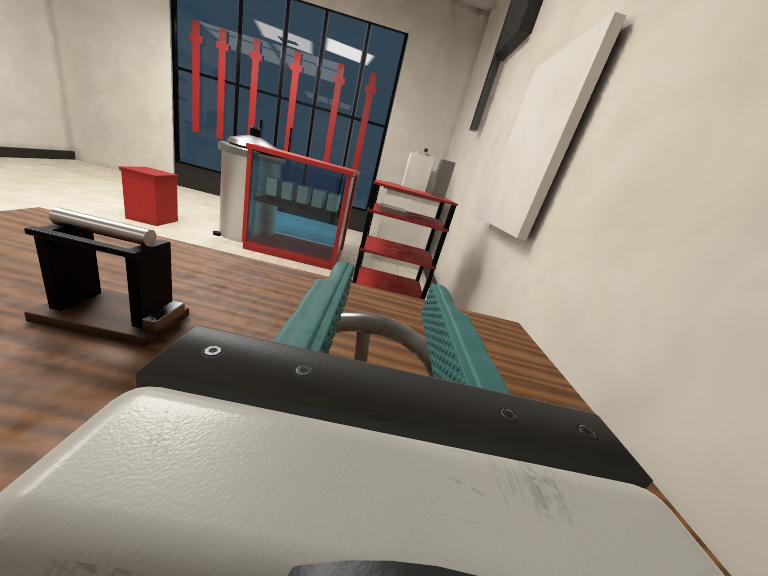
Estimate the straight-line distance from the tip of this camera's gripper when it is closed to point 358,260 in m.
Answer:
1.777

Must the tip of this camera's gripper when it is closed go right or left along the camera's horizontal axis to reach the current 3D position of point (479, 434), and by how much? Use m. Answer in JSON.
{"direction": "right", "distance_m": 0.018}

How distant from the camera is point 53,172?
3573mm

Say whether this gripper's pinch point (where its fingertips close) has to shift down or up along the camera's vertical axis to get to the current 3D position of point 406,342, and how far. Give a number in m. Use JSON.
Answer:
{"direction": "down", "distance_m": 0.037}

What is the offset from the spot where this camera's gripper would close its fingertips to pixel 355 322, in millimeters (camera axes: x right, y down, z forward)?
(-23, 22, 13)

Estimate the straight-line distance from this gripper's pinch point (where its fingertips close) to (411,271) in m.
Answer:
3.367

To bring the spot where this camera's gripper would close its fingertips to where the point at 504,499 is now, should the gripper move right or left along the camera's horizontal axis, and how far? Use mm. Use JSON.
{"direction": "right", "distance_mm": 17}

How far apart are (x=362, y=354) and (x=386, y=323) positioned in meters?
0.031

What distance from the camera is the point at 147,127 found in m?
4.273

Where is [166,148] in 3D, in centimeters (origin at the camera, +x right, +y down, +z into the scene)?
(-330.8, -212.2, 437.5)

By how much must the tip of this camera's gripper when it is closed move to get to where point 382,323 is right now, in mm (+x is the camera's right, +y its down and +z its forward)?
(-4, 23, 14)

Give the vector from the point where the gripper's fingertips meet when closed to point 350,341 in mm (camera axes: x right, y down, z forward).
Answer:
(-62, 93, 324)

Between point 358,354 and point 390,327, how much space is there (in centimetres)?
3.3

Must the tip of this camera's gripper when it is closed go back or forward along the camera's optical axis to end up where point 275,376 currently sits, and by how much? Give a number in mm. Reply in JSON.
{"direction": "back", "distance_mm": 123}

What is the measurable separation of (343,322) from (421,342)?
0.187 ft

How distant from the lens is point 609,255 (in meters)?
0.950

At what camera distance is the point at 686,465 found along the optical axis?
24.37 inches

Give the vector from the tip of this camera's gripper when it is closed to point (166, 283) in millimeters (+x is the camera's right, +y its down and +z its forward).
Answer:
(-315, -8, 227)

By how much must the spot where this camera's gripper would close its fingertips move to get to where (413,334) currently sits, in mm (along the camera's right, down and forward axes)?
(18, 32, 19)

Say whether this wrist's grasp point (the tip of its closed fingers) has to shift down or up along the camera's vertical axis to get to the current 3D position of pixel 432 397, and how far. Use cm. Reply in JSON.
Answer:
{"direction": "down", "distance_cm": 2.5}
